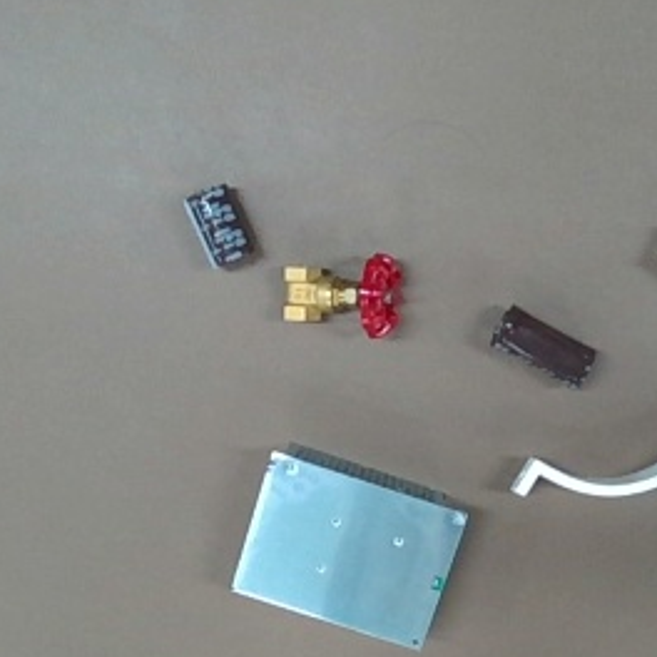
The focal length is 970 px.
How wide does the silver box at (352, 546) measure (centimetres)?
About 13.0 cm.
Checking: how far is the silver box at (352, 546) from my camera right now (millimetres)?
The depth is 617 mm.
